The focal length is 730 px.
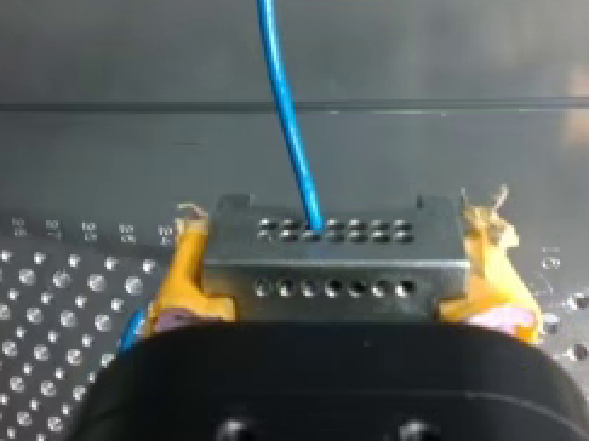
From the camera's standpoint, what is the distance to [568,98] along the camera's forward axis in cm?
24.9

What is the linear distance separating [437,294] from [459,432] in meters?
0.045

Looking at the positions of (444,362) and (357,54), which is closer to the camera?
(444,362)

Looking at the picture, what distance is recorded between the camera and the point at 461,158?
270 mm

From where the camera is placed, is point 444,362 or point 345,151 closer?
point 444,362

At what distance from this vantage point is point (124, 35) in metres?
0.314

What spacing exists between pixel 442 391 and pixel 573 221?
7.84 inches

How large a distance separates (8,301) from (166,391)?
12.92 inches

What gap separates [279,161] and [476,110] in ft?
0.272

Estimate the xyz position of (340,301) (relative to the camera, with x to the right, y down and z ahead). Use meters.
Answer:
(0.008, 0.013, 0.120)

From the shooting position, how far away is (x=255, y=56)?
0.959 feet

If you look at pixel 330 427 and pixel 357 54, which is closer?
pixel 330 427

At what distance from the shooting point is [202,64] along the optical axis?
0.994 ft

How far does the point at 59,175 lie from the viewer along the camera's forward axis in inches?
13.69

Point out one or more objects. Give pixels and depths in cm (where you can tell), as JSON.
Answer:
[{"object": "connector", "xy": [330, 253], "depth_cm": 11.9}, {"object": "blue cable", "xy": [275, 61]}]

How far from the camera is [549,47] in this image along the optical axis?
247 millimetres

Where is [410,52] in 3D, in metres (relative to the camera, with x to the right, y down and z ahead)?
(0.043, -0.062, 0.267)

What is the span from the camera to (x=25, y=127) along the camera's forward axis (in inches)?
13.72
